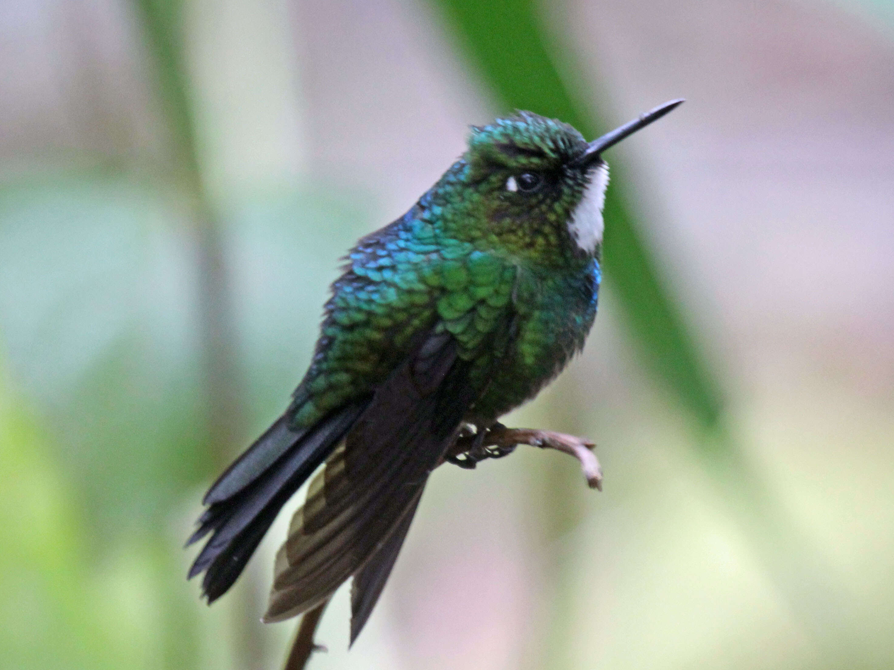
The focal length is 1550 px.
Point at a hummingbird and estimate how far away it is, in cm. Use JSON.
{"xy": [421, 360], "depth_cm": 22.1}
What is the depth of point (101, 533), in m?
0.230
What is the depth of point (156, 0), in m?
0.180
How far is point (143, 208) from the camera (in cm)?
25.9
